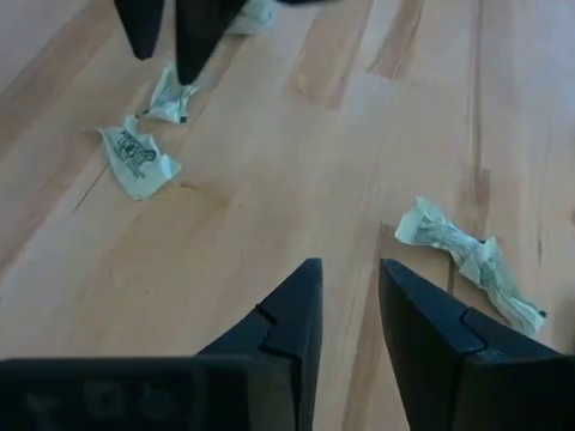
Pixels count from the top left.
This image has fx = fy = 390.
(1) Quick one: the spot at (62,387) or the spot at (508,116), which is farther out from the camera?
Solution: The spot at (508,116)
(2) The spot at (71,216) — depth?
Solution: About 221 mm
(3) What distance separates the spot at (545,135) from the camera?
Solution: About 273 mm
(4) I need the actual distance from the spot at (338,345) to the spot at (545,135), not the on-screen one.
Solution: About 223 mm
(5) At what distance from the camera does the spot at (338,345) appear?
Solution: About 193 mm
